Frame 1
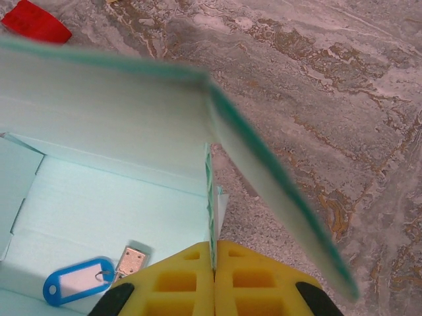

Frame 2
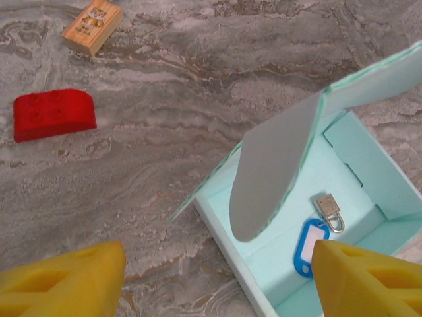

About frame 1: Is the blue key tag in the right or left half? left
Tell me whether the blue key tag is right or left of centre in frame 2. right
